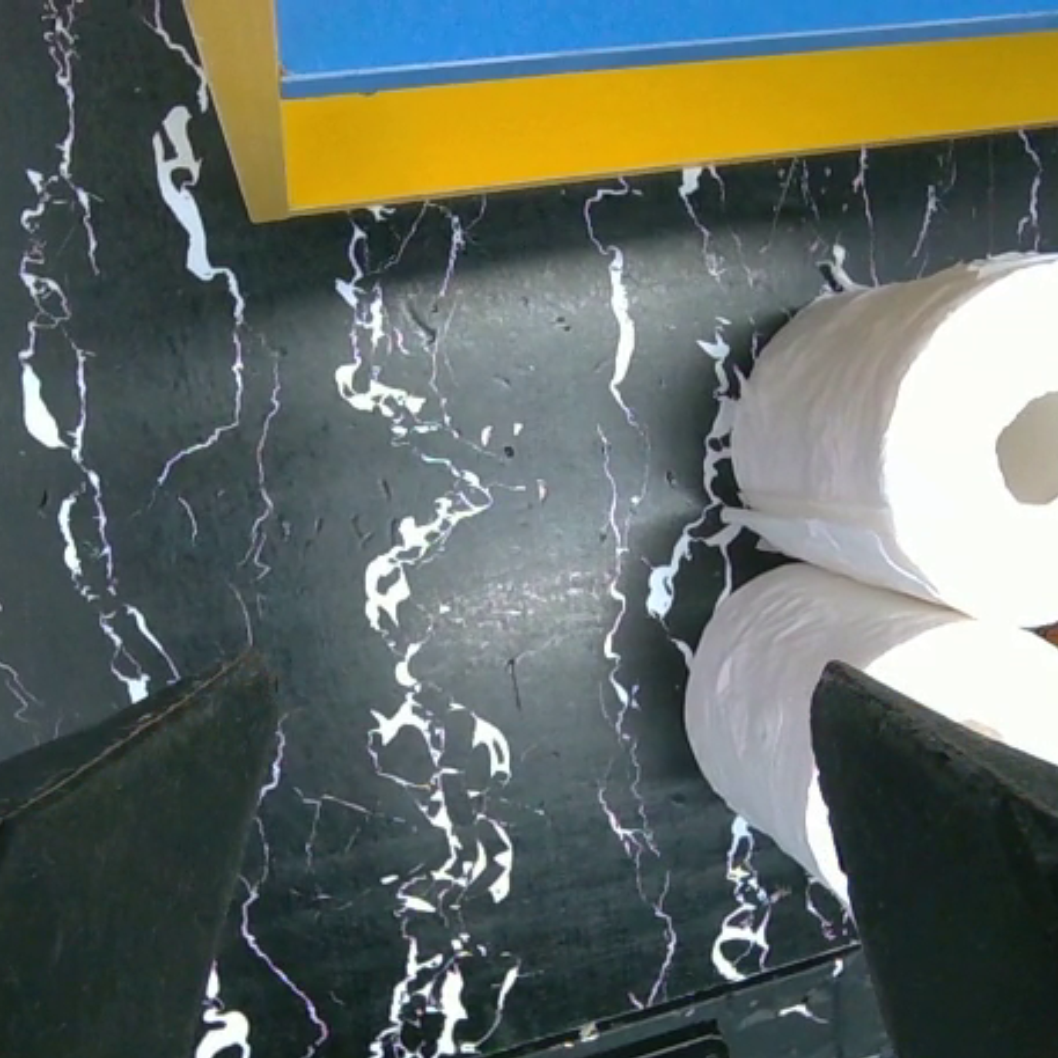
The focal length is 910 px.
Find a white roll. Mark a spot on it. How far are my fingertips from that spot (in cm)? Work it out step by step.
Where the fingertips would meet: pixel (537, 677), depth ≈ 14.9 cm
White roll: pixel (964, 438), depth ≈ 26.0 cm
Ahead = object depth - fingertip depth = 26.0 - 14.9 = 11.1 cm
Right of the fingertips ≈ 12.1 cm
Down from the fingertips ≈ -5.4 cm
Distance = √(ahead² + right² + down²) = √(11.1² + 12.1² + (-5.4)²) = 17.3 cm
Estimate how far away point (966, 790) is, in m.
0.092
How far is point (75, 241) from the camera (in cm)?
28.0
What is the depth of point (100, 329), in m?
0.287
